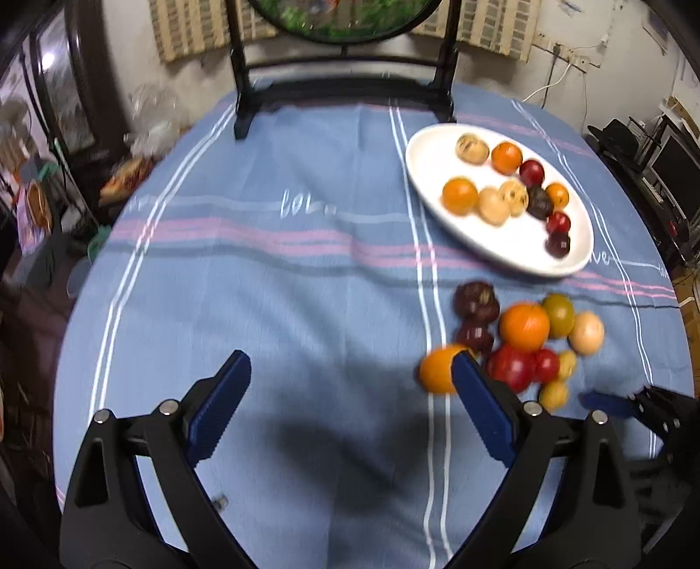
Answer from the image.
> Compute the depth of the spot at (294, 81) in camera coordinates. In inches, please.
14.0
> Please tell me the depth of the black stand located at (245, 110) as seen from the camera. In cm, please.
35.2
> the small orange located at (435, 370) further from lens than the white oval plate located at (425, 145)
No
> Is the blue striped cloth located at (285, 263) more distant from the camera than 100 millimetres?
Yes
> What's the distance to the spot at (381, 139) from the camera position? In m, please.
0.338
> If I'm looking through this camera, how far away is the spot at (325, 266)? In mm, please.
227
